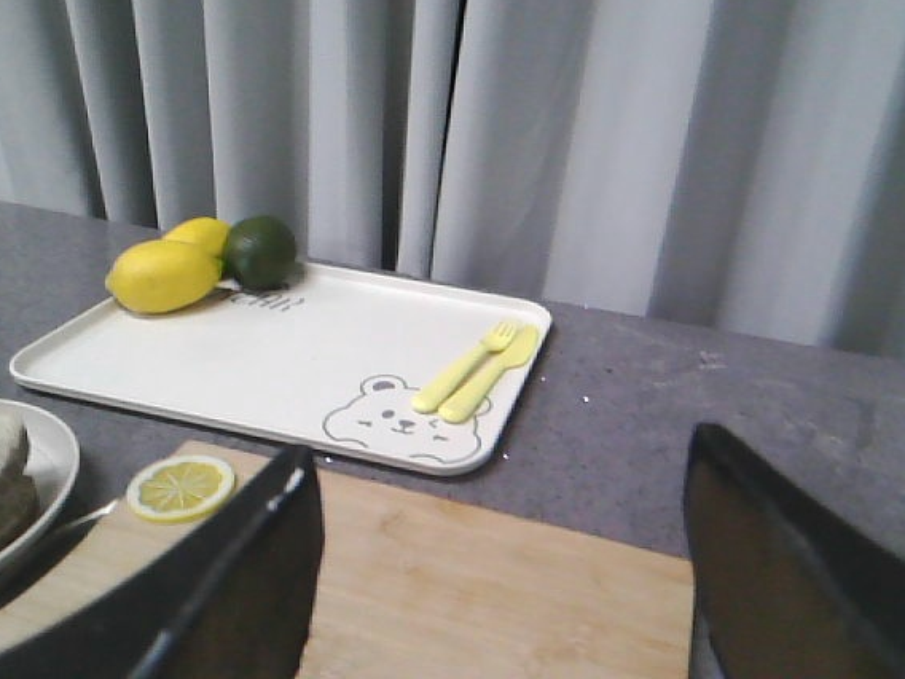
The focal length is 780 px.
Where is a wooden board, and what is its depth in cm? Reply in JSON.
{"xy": [437, 587], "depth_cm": 41.5}
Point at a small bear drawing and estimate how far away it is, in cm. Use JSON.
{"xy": [380, 423], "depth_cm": 56.7}
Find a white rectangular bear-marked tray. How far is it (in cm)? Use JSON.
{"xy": [319, 361], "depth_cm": 64.0}
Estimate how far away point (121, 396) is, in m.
0.562
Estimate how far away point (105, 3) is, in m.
0.818
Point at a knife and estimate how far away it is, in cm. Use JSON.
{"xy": [464, 400], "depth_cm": 59.2}
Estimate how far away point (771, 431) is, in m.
0.597
